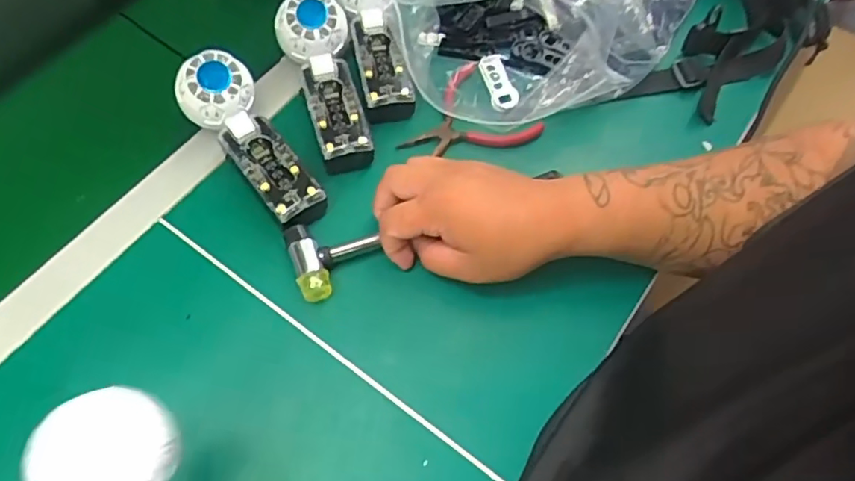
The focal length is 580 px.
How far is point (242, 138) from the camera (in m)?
0.446
